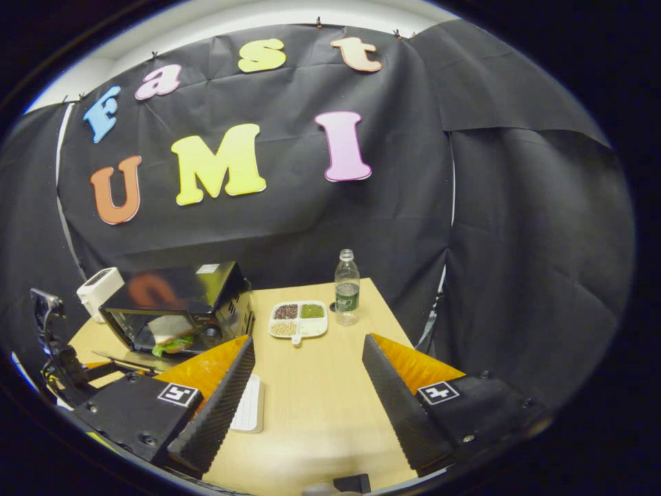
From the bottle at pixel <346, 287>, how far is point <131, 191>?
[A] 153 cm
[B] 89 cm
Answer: B
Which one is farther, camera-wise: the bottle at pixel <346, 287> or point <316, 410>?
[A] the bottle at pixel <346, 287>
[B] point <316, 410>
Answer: A
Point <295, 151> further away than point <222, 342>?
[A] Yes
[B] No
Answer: A
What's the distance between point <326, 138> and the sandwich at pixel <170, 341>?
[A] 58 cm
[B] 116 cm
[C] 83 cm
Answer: C
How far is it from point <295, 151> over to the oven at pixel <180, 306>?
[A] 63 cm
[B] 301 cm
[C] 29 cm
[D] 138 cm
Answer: A
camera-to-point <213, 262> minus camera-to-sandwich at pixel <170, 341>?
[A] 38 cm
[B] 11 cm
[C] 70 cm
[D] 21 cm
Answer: A
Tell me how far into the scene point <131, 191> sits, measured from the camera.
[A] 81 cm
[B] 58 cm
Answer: B
